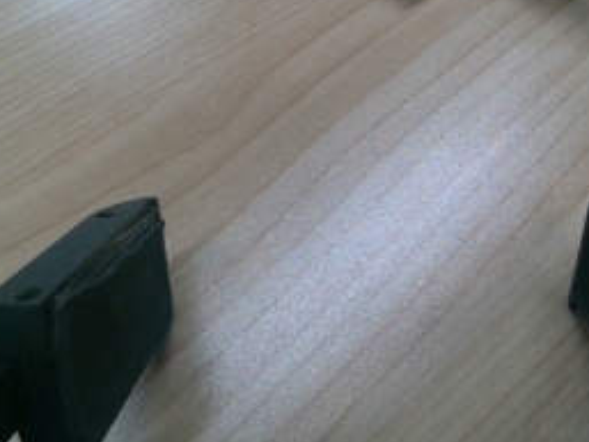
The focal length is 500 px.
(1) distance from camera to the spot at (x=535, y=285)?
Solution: About 10.1 cm
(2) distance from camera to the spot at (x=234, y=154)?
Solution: About 11.9 cm
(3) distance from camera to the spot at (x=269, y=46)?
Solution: About 13.4 cm
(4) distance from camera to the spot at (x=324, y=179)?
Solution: About 11.5 cm
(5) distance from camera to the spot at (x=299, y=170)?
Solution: About 11.6 cm
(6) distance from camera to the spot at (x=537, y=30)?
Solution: About 13.2 cm
